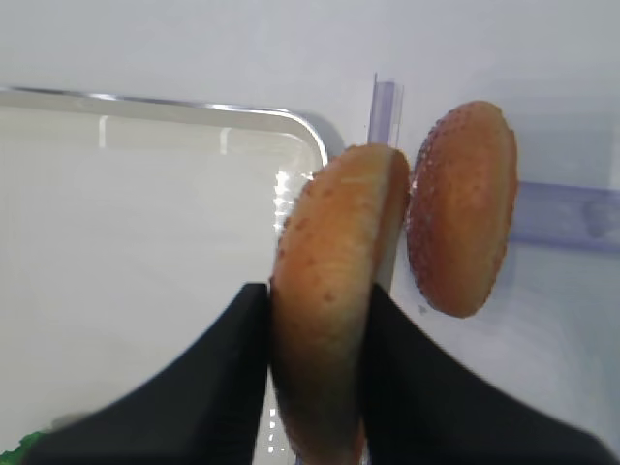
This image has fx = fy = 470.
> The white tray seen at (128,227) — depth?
0.304m
